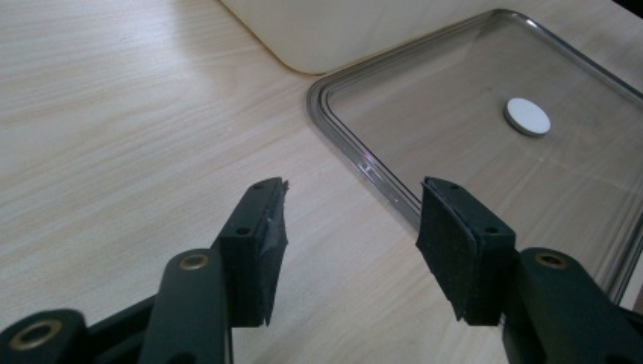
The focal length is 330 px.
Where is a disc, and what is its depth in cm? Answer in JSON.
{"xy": [528, 117], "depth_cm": 24.8}
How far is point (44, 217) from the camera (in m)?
0.138
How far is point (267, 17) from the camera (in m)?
0.204
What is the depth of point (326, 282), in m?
0.152
